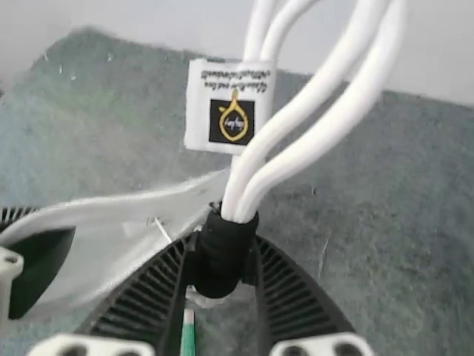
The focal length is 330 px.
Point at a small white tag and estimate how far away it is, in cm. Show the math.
Position in the image: (229, 96)
Opposite edges: (227, 153), (232, 63)
Apparent span = sqrt((232 - 227)^2 + (153 - 63)^2) = 90 px
True span: about 2.8 cm
Distance from the camera = focal length * true span / apparent span = 330 * 2.8 / 90 = 10.3 cm
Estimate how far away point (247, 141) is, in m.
0.108
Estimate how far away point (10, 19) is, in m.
0.717
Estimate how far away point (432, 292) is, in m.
0.296
